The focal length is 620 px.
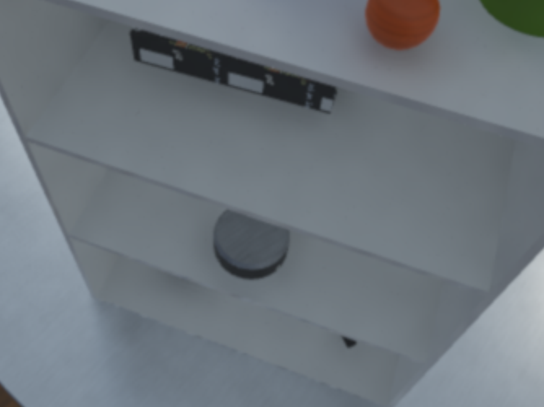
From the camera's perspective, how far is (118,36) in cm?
62.2

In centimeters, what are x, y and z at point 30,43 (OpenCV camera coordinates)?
(-20.2, -13.4, 51.0)

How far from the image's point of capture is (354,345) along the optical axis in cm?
84.8

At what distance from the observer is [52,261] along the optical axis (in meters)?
0.892

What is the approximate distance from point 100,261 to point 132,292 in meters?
0.070

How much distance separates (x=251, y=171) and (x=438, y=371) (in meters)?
0.463

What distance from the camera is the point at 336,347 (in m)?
0.846

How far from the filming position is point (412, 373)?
70.7cm

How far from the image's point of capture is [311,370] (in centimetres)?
82.7

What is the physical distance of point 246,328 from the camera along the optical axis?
852mm

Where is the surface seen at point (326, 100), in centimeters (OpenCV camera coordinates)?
(5.0, -9.5, 57.0)

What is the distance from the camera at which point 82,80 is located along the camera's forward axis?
0.588 metres

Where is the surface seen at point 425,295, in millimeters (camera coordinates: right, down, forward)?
(170, 102, 695)

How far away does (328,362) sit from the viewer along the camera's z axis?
835mm

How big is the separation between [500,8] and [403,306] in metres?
0.378
